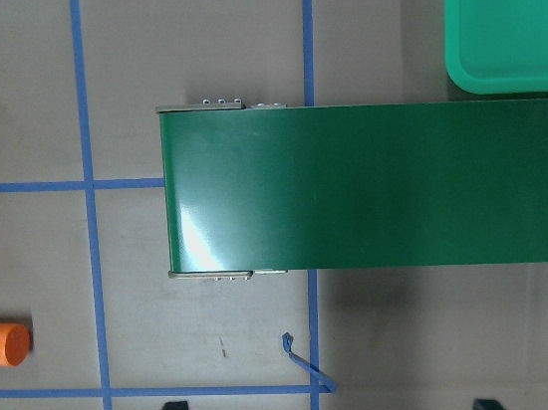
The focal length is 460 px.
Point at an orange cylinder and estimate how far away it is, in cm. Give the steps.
Pixel: (3, 344)
Opposite edges: (3, 323), (3, 365)
Size in pixels = 365 - 323 = 42 px
True size ≈ 4.4 cm
Distance = focal length · true size / size in pixels = 460 · 4.4 / 42 = 48.2 cm
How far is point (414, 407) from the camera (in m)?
0.529
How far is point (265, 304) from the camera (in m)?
0.514
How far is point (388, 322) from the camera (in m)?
0.515
